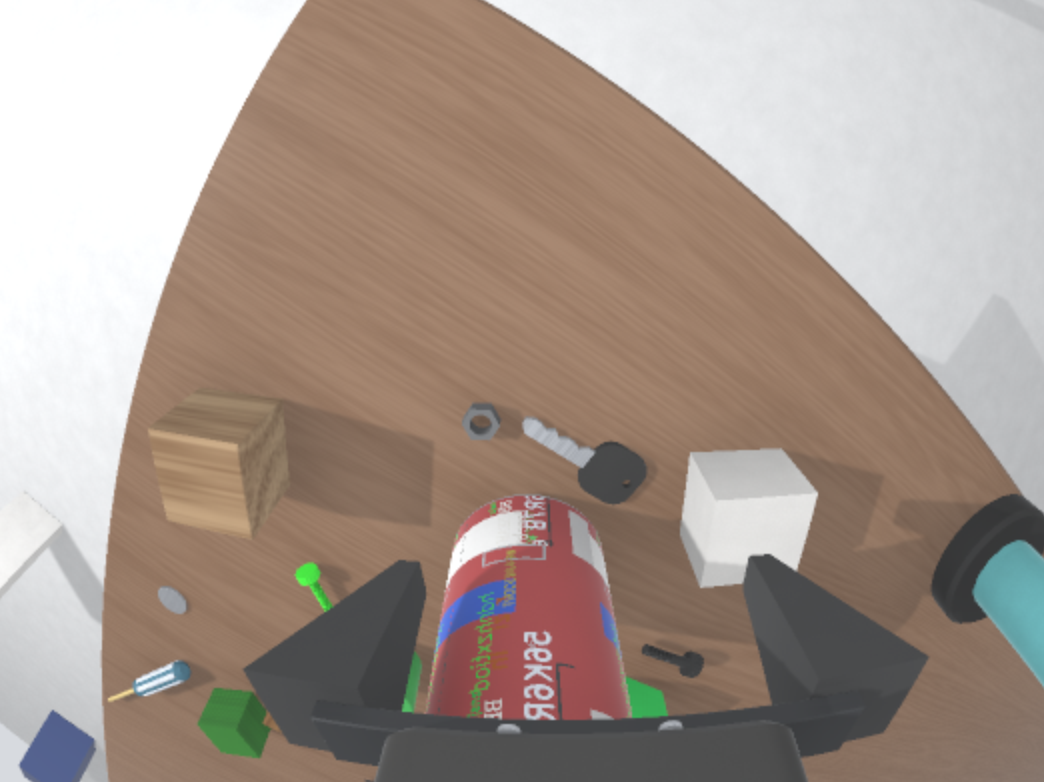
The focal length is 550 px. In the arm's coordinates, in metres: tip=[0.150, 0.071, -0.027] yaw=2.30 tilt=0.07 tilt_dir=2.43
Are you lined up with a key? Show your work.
Key: at (595, 465)
Going straight down, the gripper lands at: (571, 470)
Gap right in the picture ≈ 0.009 m
Gap up in the picture ≈ 0.004 m
Picture right, in the arm's axes = (cos(yaw), sin(yaw)) = (cos(2.30), sin(2.30)) = (-0.666, 0.746)
Picture up, in the arm's axes = (-sin(yaw), cos(yaw)) = (-0.746, -0.666)
Move = gap right * picture right + gap up * picture up = 0.009 * (-0.666, 0.746) + 0.004 * (-0.746, -0.666) = (-0.009, 0.004) m
Target = tip + move = (0.150, 0.071) + (-0.009, 0.004) = (0.141, 0.075) m
Length of the move = sqrt((-0.009)^2 + 0.004^2) = 0.010 m
Lined up (within 0.02 m)? 0.010 < 0.02, so yes
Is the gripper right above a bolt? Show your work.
Bolt: at (311, 577)
Going straight down, the gripper lands at: (571, 470)
Gap right in the picture ≈ -0.124 m
Gap up in the picture ≈ -0.049 m
Picture right, in the arm's axes = (cos(yaw), sin(yaw)) = (cos(2.30), sin(2.30)) = (-0.666, 0.746)
Picture up, in the arm's axes = (-sin(yaw), cos(yaw)) = (-0.746, -0.666)
Move = gap right * picture right + gap up * picture up = -0.124 * (-0.666, 0.746) + (-0.049) * (-0.746, -0.666) = (0.119, -0.060) m
Target = tip + move = (0.150, 0.071) + (0.119, -0.060) = (0.269, 0.011) m
Length of the move = sqrt(0.119^2 + (-0.060)^2) = 0.133 m
Lined up (within 0.02 m)? 0.133 >= 0.02, so no
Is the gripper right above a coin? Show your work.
Coin: at (173, 599)
Going straight down, the gripper lands at: (571, 470)
Gap right in the picture ≈ -0.231 m
Gap up in the picture ≈ -0.082 m
Picture right, in the arm's axes = (cos(yaw), sin(yaw)) = (cos(2.30), sin(2.30)) = (-0.666, 0.746)
Picture up, in the arm's axes = (-sin(yaw), cos(yaw)) = (-0.746, -0.666)
Move = gap right * picture right + gap up * picture up = -0.231 * (-0.666, 0.746) + (-0.082) * (-0.746, -0.666) = (0.215, -0.118) m
Target = tip + move = (0.150, 0.071) + (0.215, -0.118) = (0.365, -0.047) m
Length of the move = sqrt(0.215^2 + (-0.118)^2) = 0.245 m
Lined up (within 0.02 m)? 0.245 >= 0.02, so no
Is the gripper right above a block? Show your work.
Block: at (743, 513)
Going straight down, the gripper lands at: (571, 470)
Gap right in the picture ≈ 0.061 m
Gap up in the picture ≈ -0.001 m
Picture right, in the arm's axes = (cos(yaw), sin(yaw)) = (cos(2.30), sin(2.30)) = (-0.666, 0.746)
Picture up, in the arm's axes = (-sin(yaw), cos(yaw)) = (-0.746, -0.666)
Move = gap right * picture right + gap up * picture up = 0.061 * (-0.666, 0.746) + (-0.001) * (-0.746, -0.666) = (-0.040, 0.046) m
Target = tip + move = (0.150, 0.071) + (-0.040, 0.046) = (0.110, 0.117) m
Length of the move = sqrt((-0.040)^2 + 0.046^2) = 0.061 m
Lined up (within 0.02 m)? 0.061 >= 0.02, so no
